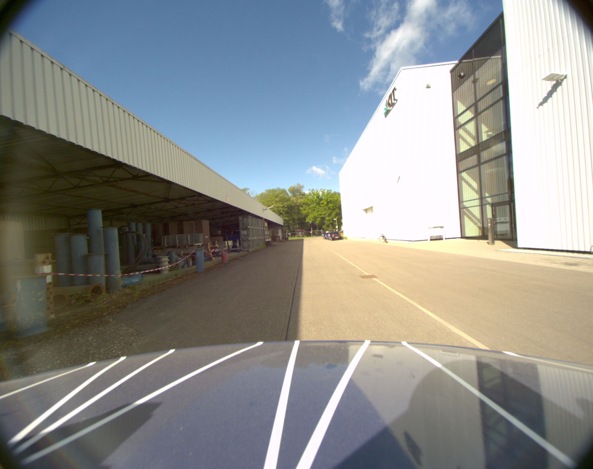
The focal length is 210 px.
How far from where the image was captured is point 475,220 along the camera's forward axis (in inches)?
668

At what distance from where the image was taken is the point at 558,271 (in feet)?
19.7

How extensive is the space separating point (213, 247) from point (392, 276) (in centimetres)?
1274

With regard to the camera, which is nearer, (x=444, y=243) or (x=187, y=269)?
(x=187, y=269)

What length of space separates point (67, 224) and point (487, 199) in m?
34.7

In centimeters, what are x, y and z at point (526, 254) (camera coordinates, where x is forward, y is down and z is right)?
(839, 70, 924)

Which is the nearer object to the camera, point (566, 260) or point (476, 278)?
point (476, 278)

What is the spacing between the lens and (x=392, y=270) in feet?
27.5

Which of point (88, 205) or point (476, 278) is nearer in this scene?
point (476, 278)

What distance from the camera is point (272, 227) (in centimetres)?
5490

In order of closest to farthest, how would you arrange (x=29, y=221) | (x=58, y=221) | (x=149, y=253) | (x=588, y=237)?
(x=588, y=237), (x=149, y=253), (x=29, y=221), (x=58, y=221)

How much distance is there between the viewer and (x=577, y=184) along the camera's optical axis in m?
6.75

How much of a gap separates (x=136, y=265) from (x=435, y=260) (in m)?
13.4

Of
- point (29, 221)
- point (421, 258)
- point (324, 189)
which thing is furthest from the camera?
point (324, 189)

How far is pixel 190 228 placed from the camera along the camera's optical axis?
13723mm

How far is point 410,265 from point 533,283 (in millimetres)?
3908

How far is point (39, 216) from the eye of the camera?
15544 millimetres

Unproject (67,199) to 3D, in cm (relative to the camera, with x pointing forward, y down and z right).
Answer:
(1324, -238, -1462)

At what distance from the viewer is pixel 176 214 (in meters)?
24.5

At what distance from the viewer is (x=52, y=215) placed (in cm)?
1626

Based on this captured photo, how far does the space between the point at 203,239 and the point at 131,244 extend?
3.79m

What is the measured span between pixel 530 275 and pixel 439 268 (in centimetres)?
238

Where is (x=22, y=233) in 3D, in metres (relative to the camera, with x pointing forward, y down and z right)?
(9.63, -0.18, -12.74)
